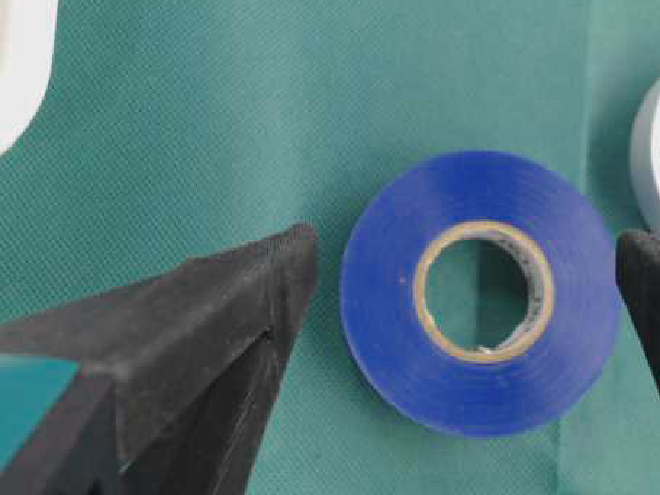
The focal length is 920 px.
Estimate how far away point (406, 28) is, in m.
0.257
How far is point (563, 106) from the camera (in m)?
0.261
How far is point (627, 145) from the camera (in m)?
0.263
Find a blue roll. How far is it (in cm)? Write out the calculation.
Location: (508, 389)
Opposite edges: (480, 151), (480, 436)
Size in pixels = 436 - 151 = 285 px
Real size: about 7.0 cm
Distance = focal length * real size / size in pixels = 920 * 7.0 / 285 = 22.6 cm
